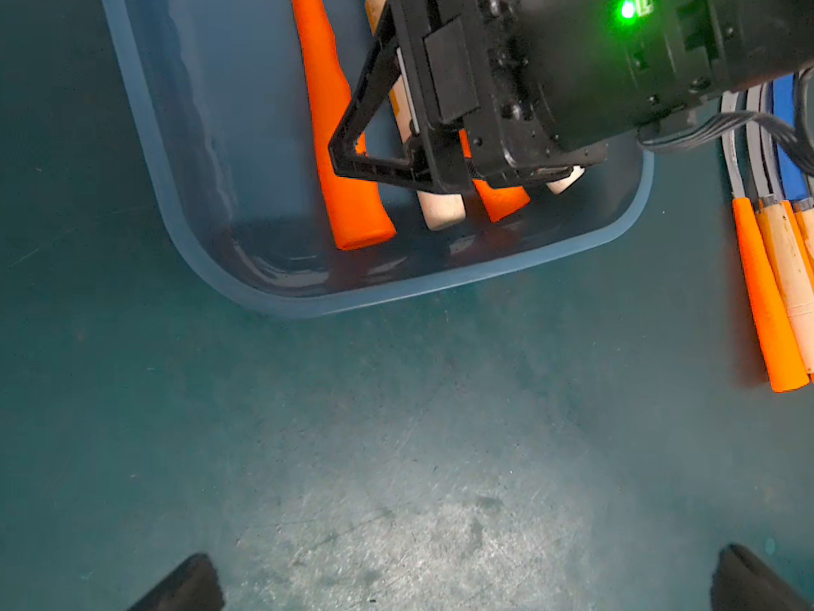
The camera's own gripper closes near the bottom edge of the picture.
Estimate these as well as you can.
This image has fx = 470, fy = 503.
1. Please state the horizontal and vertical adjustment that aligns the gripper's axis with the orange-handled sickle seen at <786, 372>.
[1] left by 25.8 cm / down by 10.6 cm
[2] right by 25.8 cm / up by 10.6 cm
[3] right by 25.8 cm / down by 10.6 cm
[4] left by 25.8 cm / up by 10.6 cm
3
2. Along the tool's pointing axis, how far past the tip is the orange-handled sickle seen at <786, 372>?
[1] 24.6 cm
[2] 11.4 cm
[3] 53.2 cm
1
